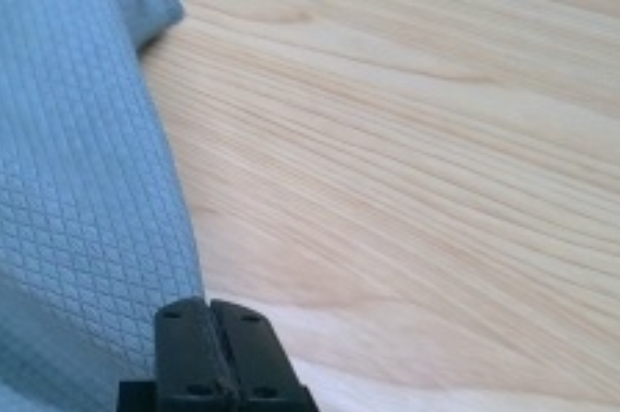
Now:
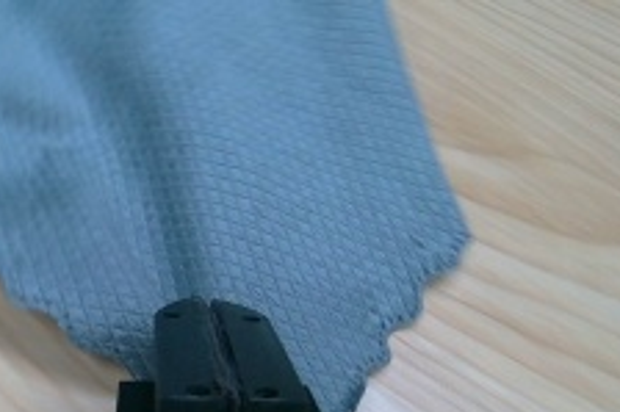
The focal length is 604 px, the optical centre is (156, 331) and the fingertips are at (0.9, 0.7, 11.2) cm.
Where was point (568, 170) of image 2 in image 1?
[410, 311]
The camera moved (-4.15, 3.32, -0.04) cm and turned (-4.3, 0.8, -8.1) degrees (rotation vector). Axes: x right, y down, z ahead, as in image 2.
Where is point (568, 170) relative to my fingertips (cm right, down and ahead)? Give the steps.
Match in image 1: (410, 311)
Lens distortion: small
Corrected for the turn = (410, 311) rotated by (4.3, -0.8, 8.1) degrees = (404, 301)
Disparity in x = 404 - 568 = -164 px
Pixels from centre = 404 - 156 = 248 px
Depth = (focal length * move right - pixels from centre * move ahead) / disparity = (604 * (-4.15) - 248 * (-0.04)) / (-164) = (-2506.6 - (-9.92)) / (-164) = -2496.68 / (-164) = 15.2 cm
Right of the camera = (x - centre x) * depth / focal length = (568 - 156) * 15.2 / 604 = 10.4 cm
Down from the camera = (y - centre y) * depth / focal length = (170 - 331) * 15.2 / 604 = -4.1 cm
Offset = (right, down, depth) - fingertips = (10.4, -4.1, 15.2) - (0.9, 0.7, 11.2) = (9.5, -4.8, 4.0) cm
Between the fingers? no
